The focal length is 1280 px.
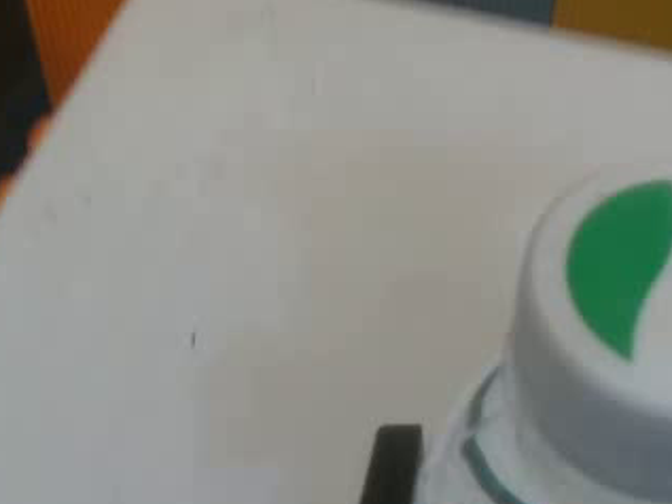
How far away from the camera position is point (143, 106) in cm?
52.0

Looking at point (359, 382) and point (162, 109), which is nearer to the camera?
point (359, 382)

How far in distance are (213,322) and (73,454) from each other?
6.8 cm

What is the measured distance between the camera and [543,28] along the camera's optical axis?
86.2 centimetres

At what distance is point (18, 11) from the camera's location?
31.96 inches

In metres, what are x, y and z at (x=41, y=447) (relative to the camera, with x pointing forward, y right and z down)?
(0.421, -0.096, 0.064)

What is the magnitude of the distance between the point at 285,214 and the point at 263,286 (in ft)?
0.115

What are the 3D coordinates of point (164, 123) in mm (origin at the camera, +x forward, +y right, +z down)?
(515, -69, -52)

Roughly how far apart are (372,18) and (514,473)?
1.411 feet

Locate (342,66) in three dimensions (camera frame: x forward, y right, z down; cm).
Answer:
(53.7, 0.3, -7.8)

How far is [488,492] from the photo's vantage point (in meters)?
0.148

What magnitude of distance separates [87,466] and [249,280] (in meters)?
0.091

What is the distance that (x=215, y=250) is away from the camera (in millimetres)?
474

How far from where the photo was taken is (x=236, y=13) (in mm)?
556

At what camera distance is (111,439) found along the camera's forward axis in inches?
16.67

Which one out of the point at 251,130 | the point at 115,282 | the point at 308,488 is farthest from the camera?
the point at 251,130

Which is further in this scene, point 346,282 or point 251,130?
point 251,130

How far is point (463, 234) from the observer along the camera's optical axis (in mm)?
481

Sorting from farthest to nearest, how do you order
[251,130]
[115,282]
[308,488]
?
[251,130] → [115,282] → [308,488]

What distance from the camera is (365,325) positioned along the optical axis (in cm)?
45.5

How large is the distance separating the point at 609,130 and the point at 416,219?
9.3cm

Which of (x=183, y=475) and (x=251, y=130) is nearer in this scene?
(x=183, y=475)

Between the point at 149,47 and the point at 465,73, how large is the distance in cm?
13.3
